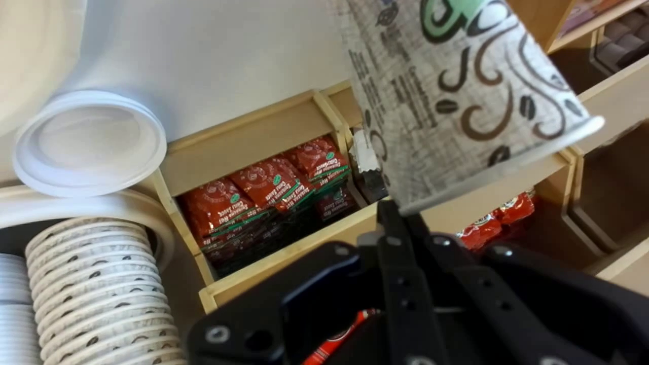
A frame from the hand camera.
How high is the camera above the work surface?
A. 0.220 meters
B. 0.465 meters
A. 0.220 meters
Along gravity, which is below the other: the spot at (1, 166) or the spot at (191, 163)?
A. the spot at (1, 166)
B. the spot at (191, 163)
A. the spot at (1, 166)
